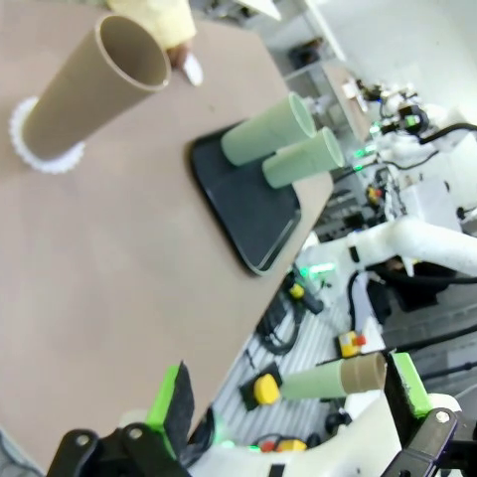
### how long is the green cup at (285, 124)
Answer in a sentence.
It measures roughly 17.5 centimetres.

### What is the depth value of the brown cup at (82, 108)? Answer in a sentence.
It's 27.3 centimetres away.

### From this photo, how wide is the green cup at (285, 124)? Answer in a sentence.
It measures about 7.1 centimetres.

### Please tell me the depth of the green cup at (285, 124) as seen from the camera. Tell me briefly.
59.2 centimetres, roughly.

